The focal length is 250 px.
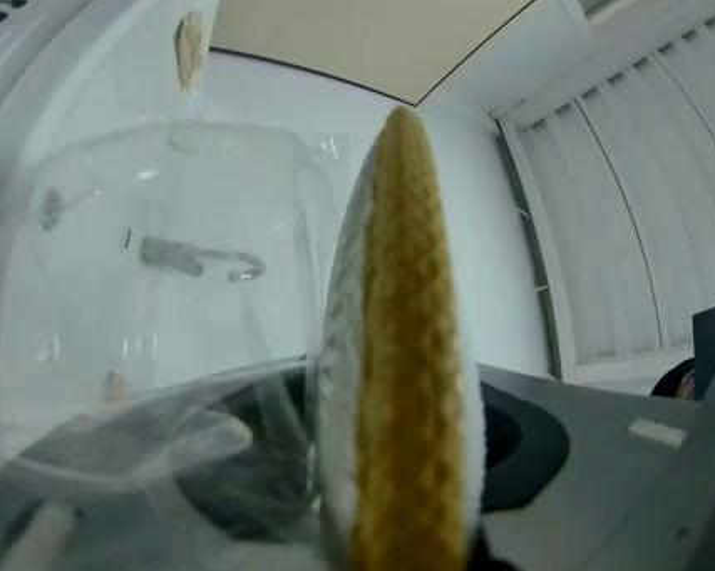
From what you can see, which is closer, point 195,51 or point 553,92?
point 195,51

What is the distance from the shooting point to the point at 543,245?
1.395 meters

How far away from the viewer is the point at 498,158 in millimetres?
1533

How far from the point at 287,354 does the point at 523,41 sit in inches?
74.44

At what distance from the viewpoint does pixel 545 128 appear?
1365 mm

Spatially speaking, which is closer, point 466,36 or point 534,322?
point 466,36

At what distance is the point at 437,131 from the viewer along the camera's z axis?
1.178 meters

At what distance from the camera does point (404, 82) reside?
0.933 meters

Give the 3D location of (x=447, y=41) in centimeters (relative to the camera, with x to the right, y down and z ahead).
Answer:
(37.4, -101.1, 71.1)

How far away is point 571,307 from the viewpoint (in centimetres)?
131.8

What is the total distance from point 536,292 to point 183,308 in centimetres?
178.6

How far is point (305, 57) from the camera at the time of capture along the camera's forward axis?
0.716 meters

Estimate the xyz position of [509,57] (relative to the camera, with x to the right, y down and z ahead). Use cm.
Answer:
(90.5, -131.4, 95.7)

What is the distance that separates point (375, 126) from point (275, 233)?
0.674m

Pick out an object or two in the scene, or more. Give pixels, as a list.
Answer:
- clear plastic bag [91, 429]
- slipper [402, 347]

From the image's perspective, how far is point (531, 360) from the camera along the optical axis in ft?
4.113

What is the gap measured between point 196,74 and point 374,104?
78.4cm

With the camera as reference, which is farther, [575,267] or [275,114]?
[575,267]
